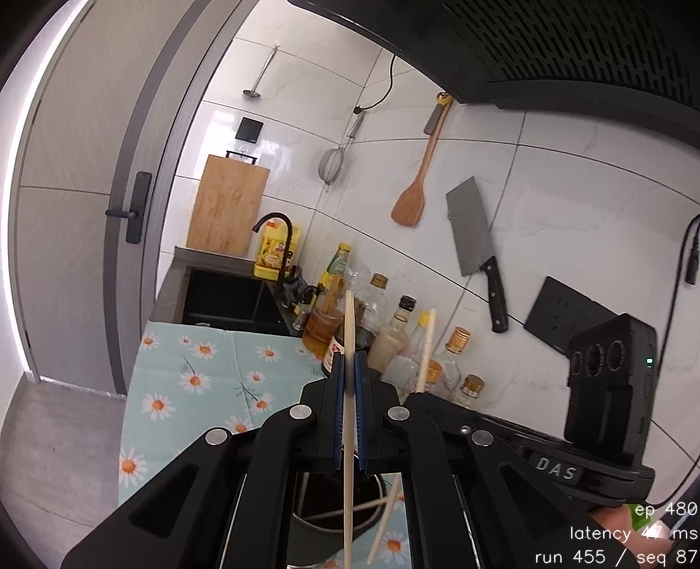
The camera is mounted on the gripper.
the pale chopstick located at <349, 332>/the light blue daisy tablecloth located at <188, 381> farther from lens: the light blue daisy tablecloth
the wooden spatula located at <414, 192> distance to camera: 603 mm
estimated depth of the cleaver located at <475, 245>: 445 mm
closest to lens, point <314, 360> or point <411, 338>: point <411, 338>
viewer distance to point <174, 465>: 49 mm
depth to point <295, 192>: 1038 mm
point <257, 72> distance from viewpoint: 728 mm
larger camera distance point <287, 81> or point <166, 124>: point <287, 81>
